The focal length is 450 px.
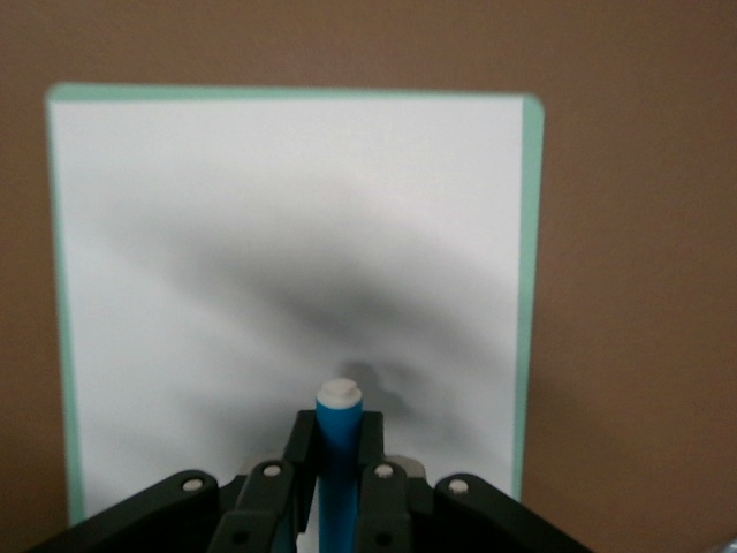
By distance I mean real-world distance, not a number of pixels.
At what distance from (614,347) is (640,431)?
45 millimetres

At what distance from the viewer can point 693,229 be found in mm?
206

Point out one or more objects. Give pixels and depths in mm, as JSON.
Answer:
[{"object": "blue marker", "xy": [340, 462], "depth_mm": 151}]

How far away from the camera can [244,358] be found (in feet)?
0.688

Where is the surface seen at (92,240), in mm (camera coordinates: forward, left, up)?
(204, 128, 18)

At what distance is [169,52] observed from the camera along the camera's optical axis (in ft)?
0.643

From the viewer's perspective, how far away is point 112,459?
0.705 ft

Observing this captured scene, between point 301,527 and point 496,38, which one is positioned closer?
point 301,527

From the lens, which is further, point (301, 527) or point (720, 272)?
point (720, 272)

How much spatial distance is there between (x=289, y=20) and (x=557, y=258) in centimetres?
16.2

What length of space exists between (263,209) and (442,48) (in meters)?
0.107

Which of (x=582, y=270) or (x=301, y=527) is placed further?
(x=582, y=270)

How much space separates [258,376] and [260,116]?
0.119 meters

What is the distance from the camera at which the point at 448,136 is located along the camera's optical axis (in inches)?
7.86

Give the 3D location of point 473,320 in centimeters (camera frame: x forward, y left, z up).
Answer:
(20.8, -4.8, -2.0)

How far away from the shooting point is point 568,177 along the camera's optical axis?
0.203 metres

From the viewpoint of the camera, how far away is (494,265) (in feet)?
0.675

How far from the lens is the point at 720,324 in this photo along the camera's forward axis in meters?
0.211
